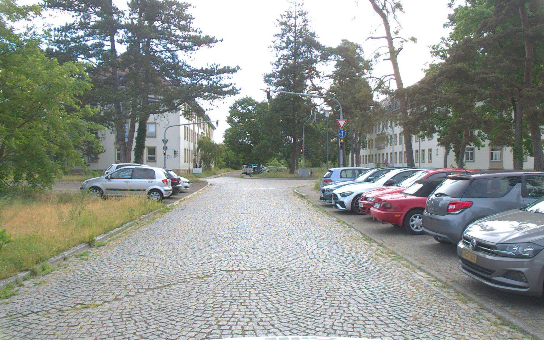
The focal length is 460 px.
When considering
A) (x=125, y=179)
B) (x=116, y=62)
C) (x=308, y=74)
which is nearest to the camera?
(x=125, y=179)

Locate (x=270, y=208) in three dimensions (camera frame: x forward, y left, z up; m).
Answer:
(16.38, 0.22, -1.42)

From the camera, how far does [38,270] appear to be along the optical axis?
6889 millimetres

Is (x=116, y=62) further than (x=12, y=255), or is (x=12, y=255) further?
(x=116, y=62)

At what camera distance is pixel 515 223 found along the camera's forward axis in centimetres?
564

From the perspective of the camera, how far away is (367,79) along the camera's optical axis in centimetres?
3958

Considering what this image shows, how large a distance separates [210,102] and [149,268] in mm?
33443

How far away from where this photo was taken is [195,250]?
840 centimetres

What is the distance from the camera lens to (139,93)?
118 ft

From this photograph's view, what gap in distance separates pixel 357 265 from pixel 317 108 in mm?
54786

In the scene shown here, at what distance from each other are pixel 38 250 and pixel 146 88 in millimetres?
30771

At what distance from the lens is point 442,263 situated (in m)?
7.58

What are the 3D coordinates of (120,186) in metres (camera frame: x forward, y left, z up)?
(19.16, 6.54, -0.78)

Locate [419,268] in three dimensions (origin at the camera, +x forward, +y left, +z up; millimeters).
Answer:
(7348, -2294, -1548)

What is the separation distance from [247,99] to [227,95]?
3775cm

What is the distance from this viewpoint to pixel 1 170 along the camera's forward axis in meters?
17.5

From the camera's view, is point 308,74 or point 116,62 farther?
point 308,74

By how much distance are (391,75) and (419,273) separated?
1355 inches

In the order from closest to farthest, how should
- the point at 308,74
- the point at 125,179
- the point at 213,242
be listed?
the point at 213,242 → the point at 125,179 → the point at 308,74

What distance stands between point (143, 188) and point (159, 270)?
10.7m

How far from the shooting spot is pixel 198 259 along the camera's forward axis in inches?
297

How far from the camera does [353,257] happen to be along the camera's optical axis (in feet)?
26.2

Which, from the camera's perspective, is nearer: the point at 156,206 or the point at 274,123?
the point at 156,206
